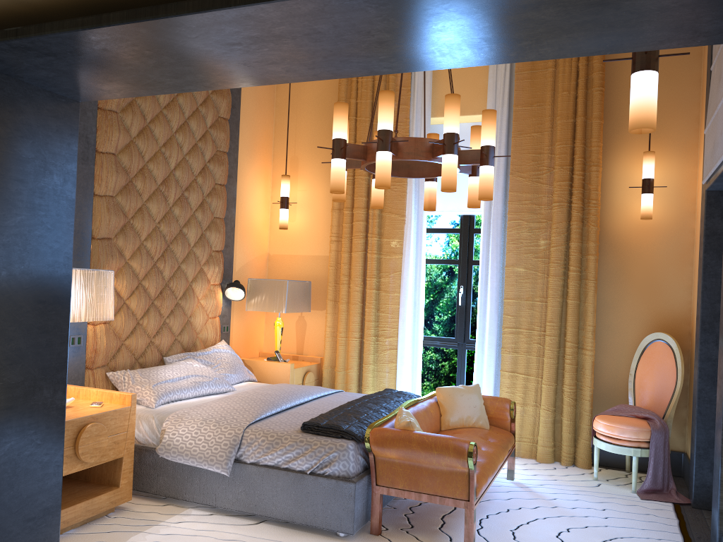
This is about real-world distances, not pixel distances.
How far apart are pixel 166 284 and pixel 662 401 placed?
393cm

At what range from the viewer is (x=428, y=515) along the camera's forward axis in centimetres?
386

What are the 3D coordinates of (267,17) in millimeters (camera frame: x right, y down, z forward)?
(-252, -714, 1675)

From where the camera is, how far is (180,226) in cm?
504

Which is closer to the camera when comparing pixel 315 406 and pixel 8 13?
pixel 8 13

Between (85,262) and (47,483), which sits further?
(85,262)

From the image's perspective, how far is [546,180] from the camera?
5.29m

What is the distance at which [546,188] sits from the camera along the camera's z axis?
5290 mm

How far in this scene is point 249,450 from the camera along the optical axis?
3.65 metres

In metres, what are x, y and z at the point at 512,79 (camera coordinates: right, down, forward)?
(1.33, -1.80, 5.50)

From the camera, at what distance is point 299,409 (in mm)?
4208

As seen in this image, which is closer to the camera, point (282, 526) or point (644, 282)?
point (282, 526)

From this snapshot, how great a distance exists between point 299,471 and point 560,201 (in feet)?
10.2

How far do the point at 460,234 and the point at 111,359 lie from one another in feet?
10.7

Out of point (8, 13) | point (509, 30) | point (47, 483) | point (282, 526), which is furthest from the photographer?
point (282, 526)

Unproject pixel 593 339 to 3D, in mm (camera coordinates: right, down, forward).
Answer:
(1882, 446, 5078)

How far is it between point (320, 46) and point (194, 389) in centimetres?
318

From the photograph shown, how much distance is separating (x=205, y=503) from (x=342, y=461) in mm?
932

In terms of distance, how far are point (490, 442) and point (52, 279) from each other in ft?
9.65

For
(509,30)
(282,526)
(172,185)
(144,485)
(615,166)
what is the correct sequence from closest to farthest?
(509,30), (282,526), (144,485), (172,185), (615,166)

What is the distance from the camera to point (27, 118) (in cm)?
236

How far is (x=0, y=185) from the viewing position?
7.44ft

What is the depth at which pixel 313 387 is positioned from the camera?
4.94 metres
